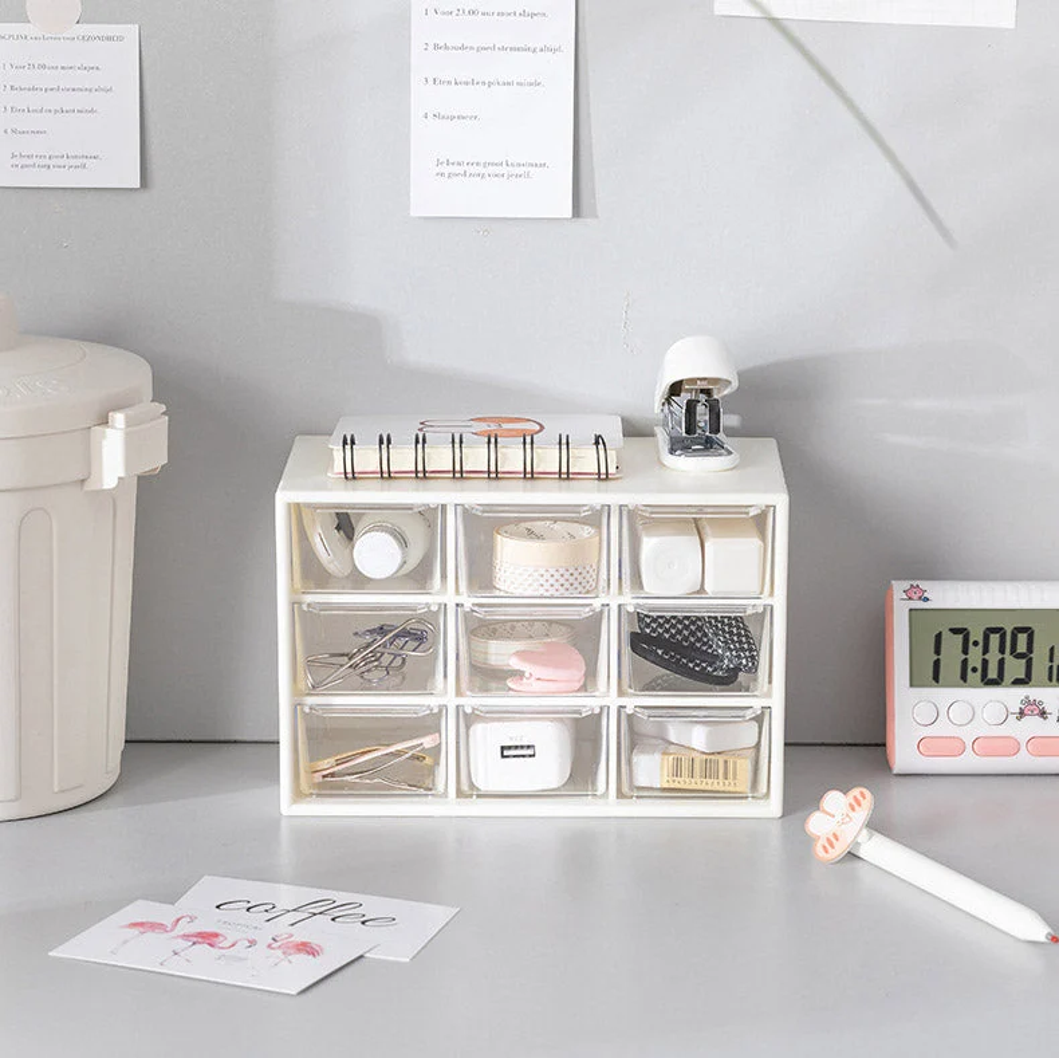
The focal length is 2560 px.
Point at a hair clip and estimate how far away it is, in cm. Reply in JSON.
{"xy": [384, 763], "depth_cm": 95.2}
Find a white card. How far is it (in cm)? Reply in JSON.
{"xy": [215, 948], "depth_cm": 83.0}
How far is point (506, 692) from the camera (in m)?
0.934
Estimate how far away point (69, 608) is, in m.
0.912
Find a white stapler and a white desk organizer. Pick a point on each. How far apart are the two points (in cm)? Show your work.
White stapler: pixel (695, 405), depth ≈ 94.3 cm
White desk organizer: pixel (481, 691), depth ≈ 93.6 cm
Offset in the image plane ≈ 13.1 cm
Depth offset = 94.3 − 93.6 = 0.7 cm
Distance = √(offset in the image plane² + depth offset²) = √(13.1² + 0.7²) = 13.1 cm
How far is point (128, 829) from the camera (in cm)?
92.6
